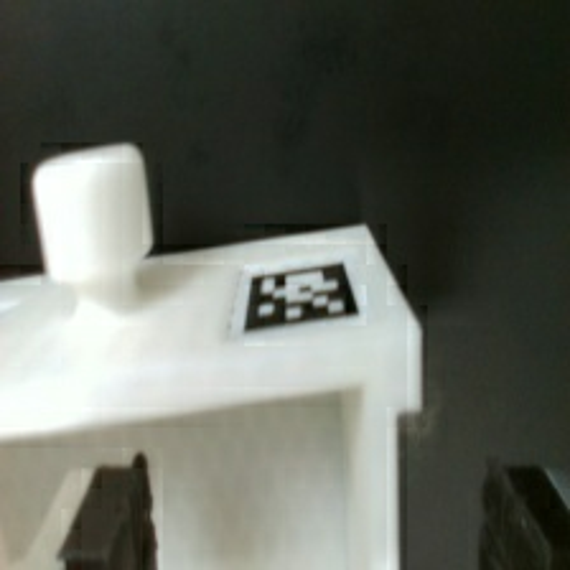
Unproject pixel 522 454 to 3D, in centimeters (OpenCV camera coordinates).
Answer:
(6.8, 2.9, 11.8)

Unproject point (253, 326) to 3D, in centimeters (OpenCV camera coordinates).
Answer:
(-0.6, 0.4, 6.8)

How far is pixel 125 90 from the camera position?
9.8 cm

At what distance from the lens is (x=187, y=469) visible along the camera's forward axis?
0.373 feet

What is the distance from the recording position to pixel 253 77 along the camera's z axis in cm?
9.8

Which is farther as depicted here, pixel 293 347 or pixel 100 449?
pixel 100 449

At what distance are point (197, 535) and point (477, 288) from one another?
0.088m

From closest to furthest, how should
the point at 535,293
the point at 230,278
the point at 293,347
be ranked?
the point at 293,347 → the point at 230,278 → the point at 535,293

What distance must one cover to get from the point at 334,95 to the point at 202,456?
0.216ft

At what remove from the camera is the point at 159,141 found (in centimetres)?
10.0

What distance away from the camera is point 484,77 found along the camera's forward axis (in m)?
0.098

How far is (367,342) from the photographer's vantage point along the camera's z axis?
0.200ft

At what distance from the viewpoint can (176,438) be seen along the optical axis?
0.367 feet

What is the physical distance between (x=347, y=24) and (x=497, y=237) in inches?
1.99

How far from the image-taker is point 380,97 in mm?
99

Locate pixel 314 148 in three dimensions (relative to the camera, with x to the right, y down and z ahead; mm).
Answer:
(6, -19, 101)

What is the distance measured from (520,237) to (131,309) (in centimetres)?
9.6

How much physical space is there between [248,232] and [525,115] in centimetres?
7.1

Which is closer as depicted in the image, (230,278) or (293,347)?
(293,347)

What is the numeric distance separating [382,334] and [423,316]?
0.176ft

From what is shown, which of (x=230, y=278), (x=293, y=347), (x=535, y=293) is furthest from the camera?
(x=535, y=293)

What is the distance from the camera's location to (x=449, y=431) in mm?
116

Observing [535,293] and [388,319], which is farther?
[535,293]
